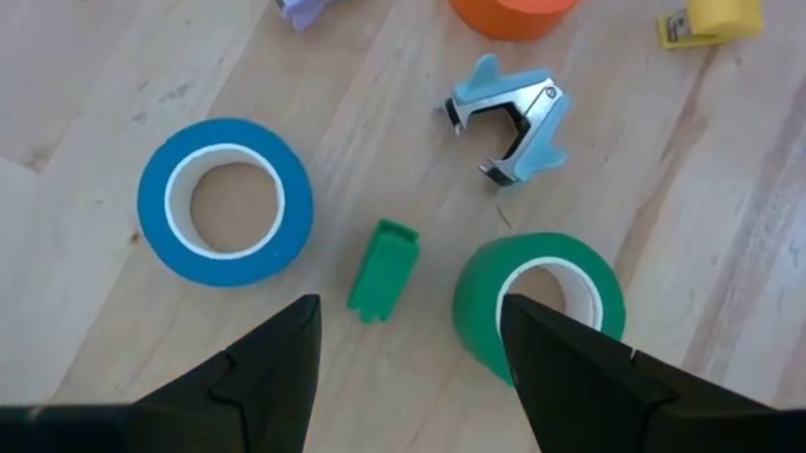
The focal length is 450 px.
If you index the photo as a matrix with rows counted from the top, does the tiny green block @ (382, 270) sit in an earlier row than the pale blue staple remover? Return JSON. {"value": "no"}
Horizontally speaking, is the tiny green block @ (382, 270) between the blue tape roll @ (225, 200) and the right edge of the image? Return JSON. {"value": "yes"}
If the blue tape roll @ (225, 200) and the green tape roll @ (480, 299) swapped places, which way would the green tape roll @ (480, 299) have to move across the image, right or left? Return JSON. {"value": "left"}
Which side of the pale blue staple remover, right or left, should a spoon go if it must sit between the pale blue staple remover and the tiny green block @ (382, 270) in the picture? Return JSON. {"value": "left"}
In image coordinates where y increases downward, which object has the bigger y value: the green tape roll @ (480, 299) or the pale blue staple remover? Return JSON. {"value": "the green tape roll"}
